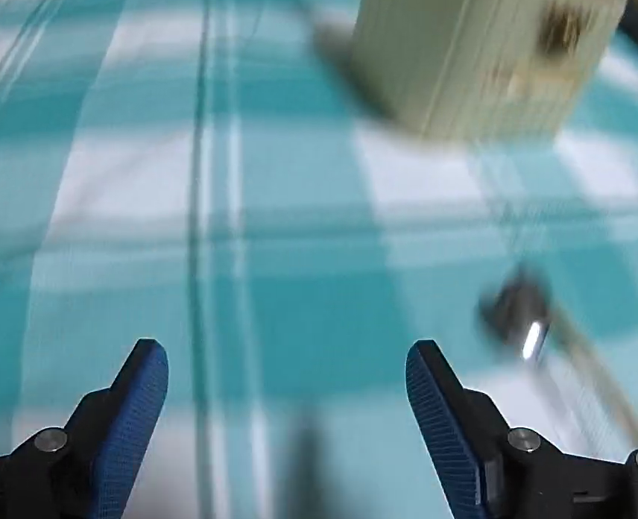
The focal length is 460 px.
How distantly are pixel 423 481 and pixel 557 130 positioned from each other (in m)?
0.278

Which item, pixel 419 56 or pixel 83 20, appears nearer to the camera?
pixel 419 56

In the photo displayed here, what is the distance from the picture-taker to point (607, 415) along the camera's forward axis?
0.632ft

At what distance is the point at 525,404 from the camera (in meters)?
0.195

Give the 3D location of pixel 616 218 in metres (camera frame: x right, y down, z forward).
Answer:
(0.216, -0.026, 0.283)

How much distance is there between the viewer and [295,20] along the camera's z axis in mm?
370

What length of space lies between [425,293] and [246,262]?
0.292 feet

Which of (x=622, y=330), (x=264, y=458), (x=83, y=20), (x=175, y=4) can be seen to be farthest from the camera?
(x=175, y=4)

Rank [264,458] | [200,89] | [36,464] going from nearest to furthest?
[36,464] < [264,458] < [200,89]

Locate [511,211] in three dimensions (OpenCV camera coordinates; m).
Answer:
(0.120, -0.028, 0.267)

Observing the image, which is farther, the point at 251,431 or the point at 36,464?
the point at 251,431

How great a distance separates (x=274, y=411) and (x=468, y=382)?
3.47 inches

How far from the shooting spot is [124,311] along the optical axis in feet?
0.630

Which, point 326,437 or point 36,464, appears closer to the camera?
point 36,464

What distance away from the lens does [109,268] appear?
8.01 inches

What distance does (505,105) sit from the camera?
27.2cm

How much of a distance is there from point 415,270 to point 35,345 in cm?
18.6

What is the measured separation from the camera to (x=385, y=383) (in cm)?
19.3

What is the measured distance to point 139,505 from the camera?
0.147 m

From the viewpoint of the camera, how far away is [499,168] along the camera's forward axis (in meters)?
0.289

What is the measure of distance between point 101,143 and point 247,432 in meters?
0.189

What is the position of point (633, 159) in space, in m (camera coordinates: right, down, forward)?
(0.282, -0.083, 0.333)

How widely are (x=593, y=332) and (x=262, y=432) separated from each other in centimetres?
18.5
